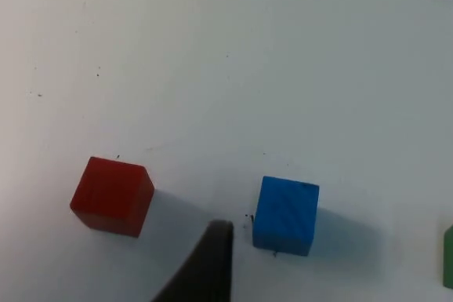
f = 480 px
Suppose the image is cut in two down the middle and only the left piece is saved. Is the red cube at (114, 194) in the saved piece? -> yes
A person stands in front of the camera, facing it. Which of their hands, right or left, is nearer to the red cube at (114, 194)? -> right
